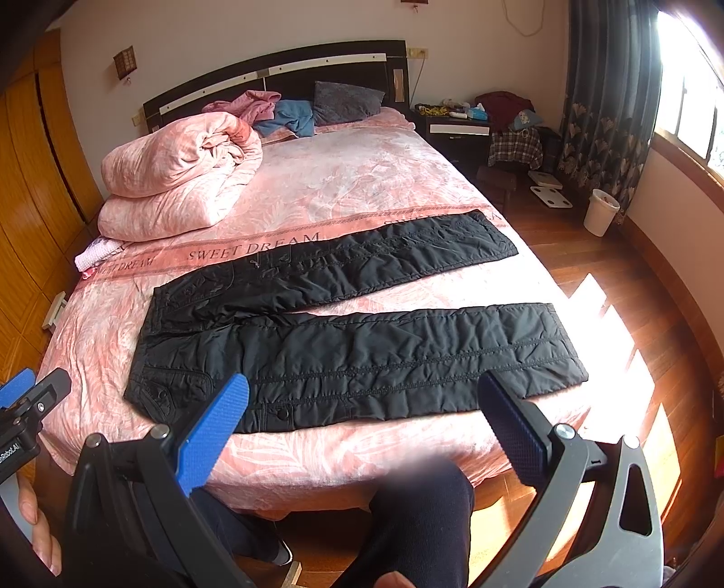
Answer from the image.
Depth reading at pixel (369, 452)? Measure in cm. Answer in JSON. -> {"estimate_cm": 36.4}
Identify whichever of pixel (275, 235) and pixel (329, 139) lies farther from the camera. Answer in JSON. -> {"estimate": "pixel (329, 139)"}
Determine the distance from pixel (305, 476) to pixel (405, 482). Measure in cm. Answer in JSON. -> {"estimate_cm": 15.1}
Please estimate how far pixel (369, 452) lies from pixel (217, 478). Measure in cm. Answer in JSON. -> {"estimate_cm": 26.4}
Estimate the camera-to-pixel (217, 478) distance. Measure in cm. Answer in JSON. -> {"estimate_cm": 34.2}
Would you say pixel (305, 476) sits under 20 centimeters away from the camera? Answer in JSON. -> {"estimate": false}
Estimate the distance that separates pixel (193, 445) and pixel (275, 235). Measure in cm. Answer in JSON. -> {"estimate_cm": 73.6}
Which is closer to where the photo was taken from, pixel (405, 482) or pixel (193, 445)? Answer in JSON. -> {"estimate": "pixel (193, 445)"}
